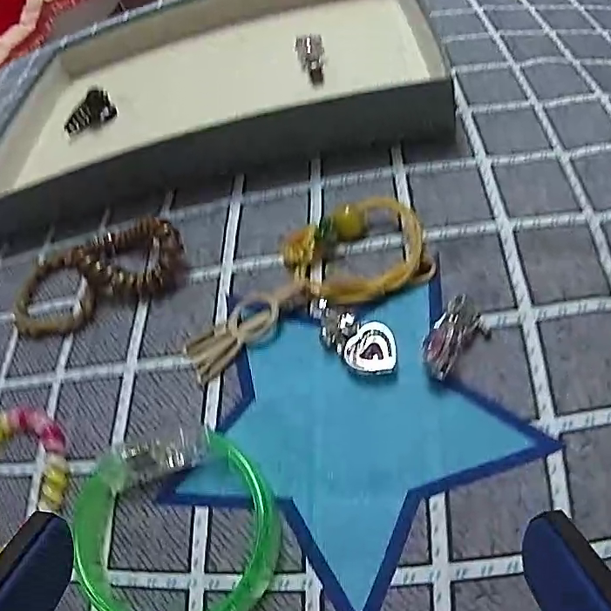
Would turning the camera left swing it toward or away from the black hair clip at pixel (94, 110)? toward
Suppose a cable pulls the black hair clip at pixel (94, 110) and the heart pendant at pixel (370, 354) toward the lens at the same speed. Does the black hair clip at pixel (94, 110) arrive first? no
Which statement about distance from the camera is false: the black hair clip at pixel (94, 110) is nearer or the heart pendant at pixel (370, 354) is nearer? the black hair clip is nearer
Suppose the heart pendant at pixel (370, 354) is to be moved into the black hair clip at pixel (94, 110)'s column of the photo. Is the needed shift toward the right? no
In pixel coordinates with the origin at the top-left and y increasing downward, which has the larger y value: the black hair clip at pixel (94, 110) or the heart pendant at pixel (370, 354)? the heart pendant
